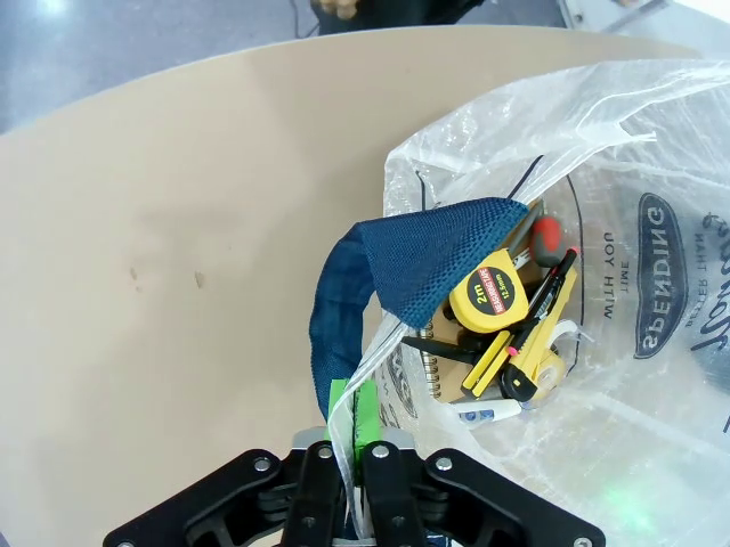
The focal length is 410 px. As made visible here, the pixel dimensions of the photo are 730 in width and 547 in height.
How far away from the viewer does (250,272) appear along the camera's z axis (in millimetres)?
339

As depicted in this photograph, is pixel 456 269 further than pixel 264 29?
No

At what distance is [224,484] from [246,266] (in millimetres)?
268

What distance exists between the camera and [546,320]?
24.4 centimetres

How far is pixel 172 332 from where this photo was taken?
0.328 m

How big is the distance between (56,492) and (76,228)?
27.0cm

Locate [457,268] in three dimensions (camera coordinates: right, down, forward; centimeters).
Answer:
(2.2, -0.7, 10.7)

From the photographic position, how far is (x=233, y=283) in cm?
33.7

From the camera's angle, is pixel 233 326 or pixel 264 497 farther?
pixel 233 326

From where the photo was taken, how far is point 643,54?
41.8 cm

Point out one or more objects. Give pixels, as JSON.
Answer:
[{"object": "navy strap", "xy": [399, 256]}]

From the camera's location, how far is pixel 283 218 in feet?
1.122

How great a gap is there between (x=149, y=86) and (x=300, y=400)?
1.053 feet

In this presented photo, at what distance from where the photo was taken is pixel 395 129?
356mm

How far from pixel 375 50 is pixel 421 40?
4.8 centimetres

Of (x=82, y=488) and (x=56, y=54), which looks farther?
(x=56, y=54)

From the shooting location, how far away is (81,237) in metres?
0.300

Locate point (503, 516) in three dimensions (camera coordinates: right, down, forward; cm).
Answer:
(3.0, 5.1, 8.2)
